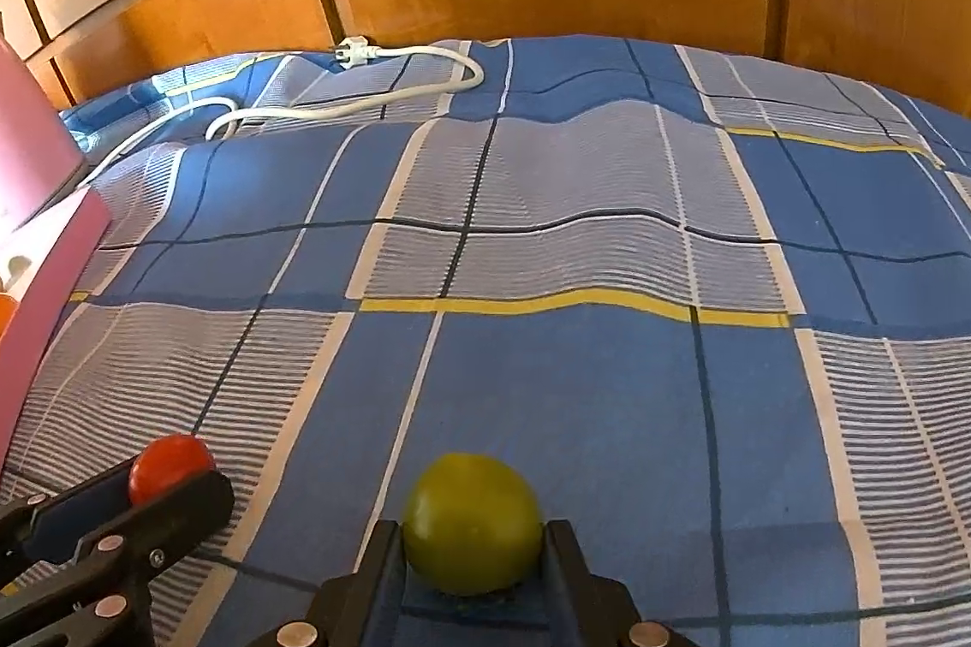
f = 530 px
(1) Dragging the tomato at (170,460) to the left in the image: toward the centre or away from the centre?
Solution: Away from the centre
(2) If you subtract the horizontal image position of the green fruit at (474,529) from that of the tomato at (170,460), measured from the left edge, is the result positive?
Solution: No
